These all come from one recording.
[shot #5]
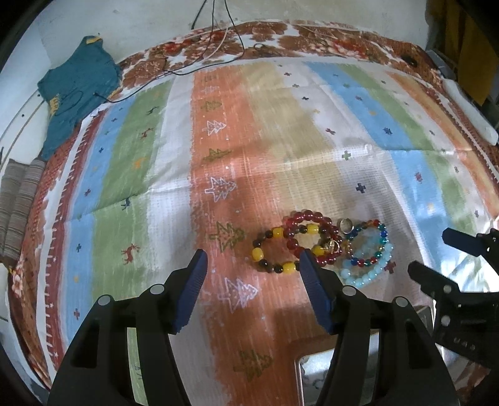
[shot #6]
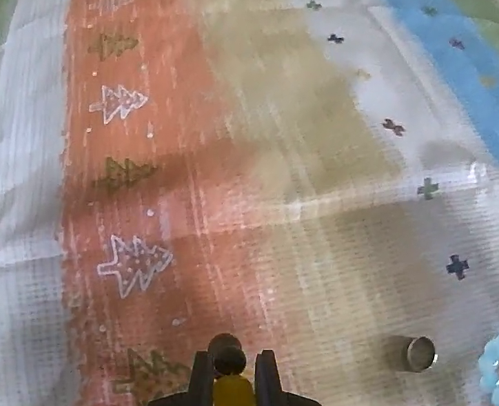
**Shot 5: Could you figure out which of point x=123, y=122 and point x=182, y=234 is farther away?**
Point x=123, y=122.

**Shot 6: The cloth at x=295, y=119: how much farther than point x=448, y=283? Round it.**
6 centimeters.

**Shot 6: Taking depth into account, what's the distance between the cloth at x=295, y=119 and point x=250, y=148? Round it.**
4 centimeters.

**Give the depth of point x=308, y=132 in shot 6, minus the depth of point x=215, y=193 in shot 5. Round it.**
4 centimeters.

